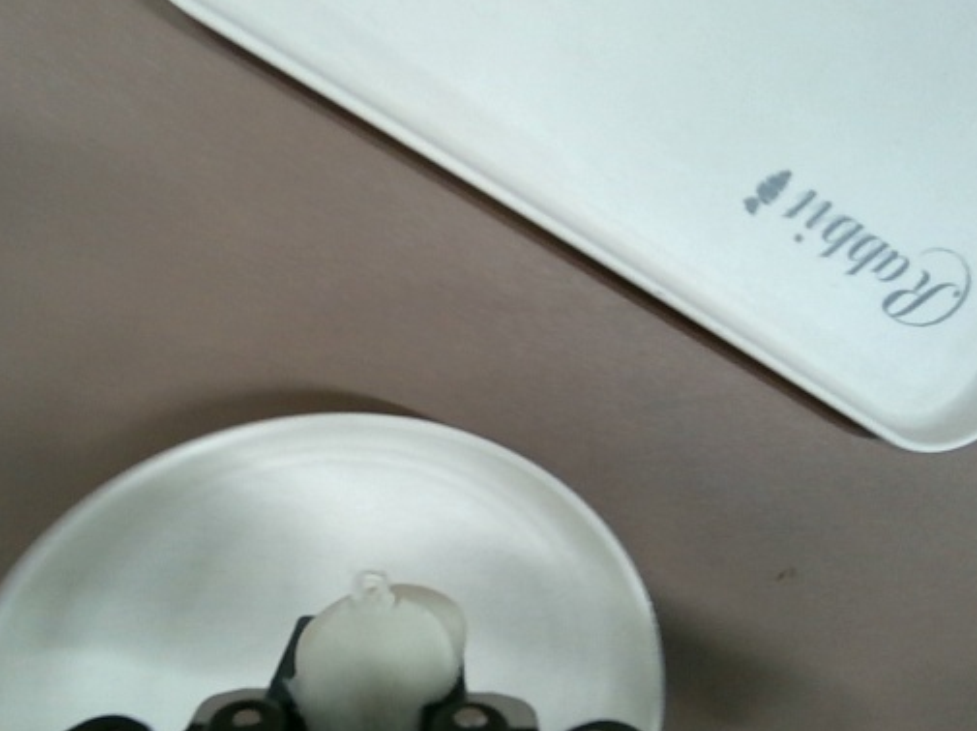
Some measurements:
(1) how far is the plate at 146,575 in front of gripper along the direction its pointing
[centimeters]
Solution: 4.3 centimeters
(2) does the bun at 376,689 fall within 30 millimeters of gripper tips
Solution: no
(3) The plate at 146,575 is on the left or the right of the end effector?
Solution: left
